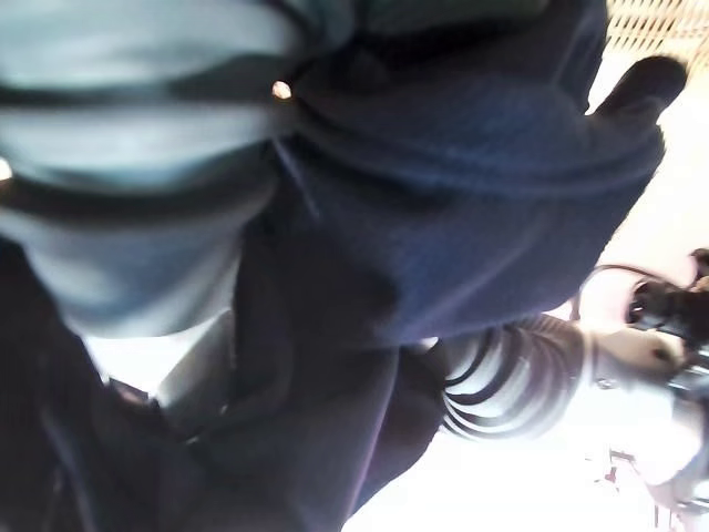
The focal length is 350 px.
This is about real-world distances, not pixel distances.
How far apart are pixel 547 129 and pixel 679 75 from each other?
9.7 cm

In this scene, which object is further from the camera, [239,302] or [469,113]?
[239,302]

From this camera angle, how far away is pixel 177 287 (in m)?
0.074

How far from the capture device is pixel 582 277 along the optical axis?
0.287 ft

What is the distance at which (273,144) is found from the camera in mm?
65

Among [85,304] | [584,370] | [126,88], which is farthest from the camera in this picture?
[584,370]

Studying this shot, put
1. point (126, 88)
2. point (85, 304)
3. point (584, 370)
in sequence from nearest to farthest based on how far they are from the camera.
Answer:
point (126, 88)
point (85, 304)
point (584, 370)

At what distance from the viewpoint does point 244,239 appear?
0.256ft

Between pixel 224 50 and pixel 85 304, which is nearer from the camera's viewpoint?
pixel 224 50

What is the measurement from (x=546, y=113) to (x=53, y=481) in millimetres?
125

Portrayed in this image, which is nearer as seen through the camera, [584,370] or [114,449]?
[114,449]

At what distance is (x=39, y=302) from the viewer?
8.3 centimetres

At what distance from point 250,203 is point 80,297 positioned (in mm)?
39

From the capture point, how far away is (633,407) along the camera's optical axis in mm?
163

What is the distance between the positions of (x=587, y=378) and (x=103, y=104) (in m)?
0.207

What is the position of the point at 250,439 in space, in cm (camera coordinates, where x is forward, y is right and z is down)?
(7.8, -1.9, 3.5)

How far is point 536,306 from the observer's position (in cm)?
8.7

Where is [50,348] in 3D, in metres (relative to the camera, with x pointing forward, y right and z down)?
(0.084, -0.069, 0.016)

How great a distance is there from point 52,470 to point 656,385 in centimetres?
22.8

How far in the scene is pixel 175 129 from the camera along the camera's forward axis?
0.054 m

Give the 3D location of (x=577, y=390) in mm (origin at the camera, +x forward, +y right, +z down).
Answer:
(168, 115, 52)

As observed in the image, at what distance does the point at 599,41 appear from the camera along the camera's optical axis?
0.071 meters
